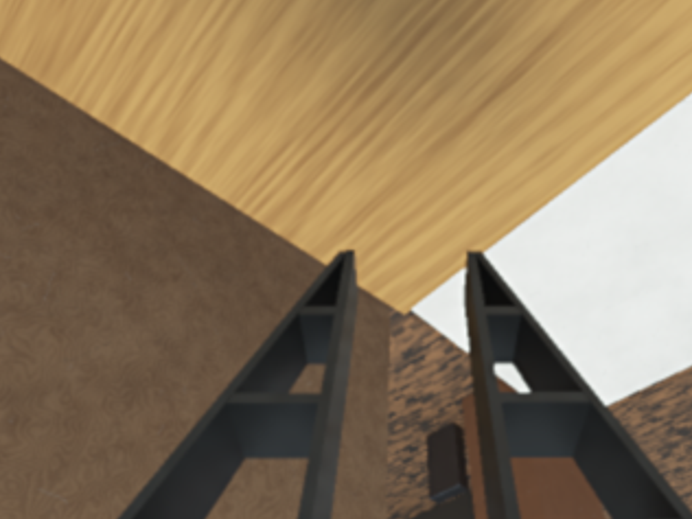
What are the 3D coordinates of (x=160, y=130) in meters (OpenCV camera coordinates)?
(-0.120, -0.087, 0.352)

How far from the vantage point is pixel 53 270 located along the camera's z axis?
0.57 meters

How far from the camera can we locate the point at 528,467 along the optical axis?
1.51 metres

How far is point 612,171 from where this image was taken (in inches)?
13.33

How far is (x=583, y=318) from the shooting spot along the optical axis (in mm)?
437

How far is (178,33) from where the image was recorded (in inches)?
12.16

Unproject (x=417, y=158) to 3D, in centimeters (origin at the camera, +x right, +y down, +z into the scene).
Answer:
(5.1, -7.1, 34.7)

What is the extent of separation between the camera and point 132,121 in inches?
13.79

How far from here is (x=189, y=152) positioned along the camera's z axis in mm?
361

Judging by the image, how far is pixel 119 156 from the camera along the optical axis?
717 millimetres

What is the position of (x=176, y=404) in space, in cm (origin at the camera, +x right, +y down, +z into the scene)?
(-17.5, 15.2, 58.4)

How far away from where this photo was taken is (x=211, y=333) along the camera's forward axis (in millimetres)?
664
